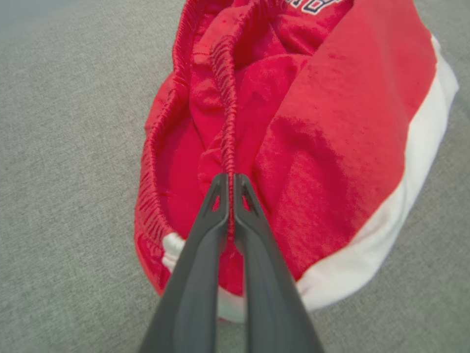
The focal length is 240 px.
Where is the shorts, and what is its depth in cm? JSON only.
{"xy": [338, 122], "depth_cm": 10.6}
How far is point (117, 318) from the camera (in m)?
0.115
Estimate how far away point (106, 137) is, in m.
0.159
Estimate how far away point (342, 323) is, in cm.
11.6
